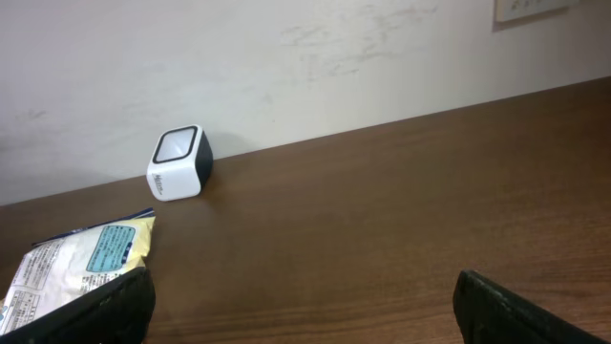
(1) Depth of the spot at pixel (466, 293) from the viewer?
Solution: 3.5 in, roughly.
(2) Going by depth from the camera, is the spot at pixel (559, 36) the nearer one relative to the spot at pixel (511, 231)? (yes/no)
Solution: No
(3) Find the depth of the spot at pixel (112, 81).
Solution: I'd say 22.8 in.
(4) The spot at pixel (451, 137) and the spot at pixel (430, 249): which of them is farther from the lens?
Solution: I'd go with the spot at pixel (451, 137).
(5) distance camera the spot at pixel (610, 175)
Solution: Maybe 13.8 in.
